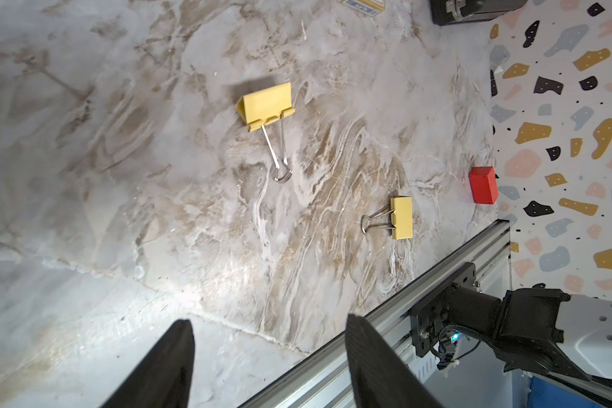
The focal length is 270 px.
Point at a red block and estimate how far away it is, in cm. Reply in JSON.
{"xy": [482, 174], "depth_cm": 47.0}
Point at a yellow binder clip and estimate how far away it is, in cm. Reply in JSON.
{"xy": [400, 204], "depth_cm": 34.0}
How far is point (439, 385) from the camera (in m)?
0.43
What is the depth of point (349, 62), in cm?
30.2
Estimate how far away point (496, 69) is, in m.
0.57
